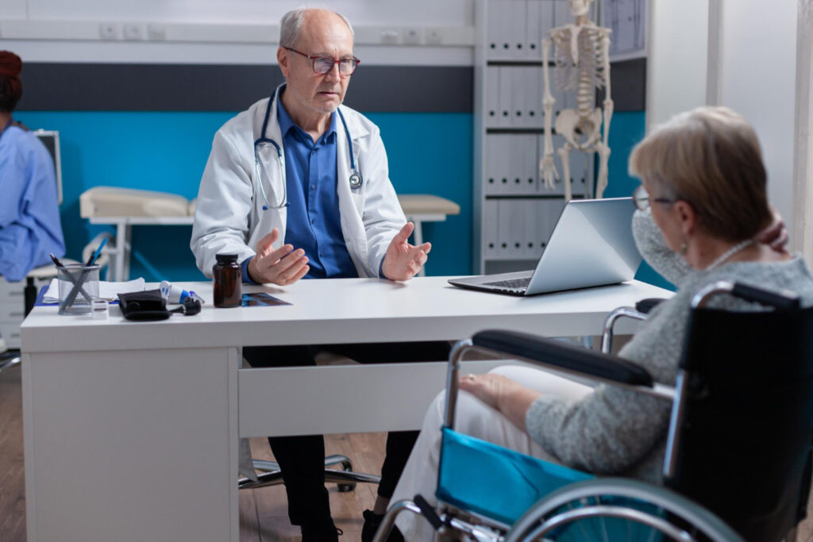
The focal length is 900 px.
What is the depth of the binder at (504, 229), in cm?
448.0
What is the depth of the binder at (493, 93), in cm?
439.8
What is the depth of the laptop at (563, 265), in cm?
178.6
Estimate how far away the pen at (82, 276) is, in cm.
163.0
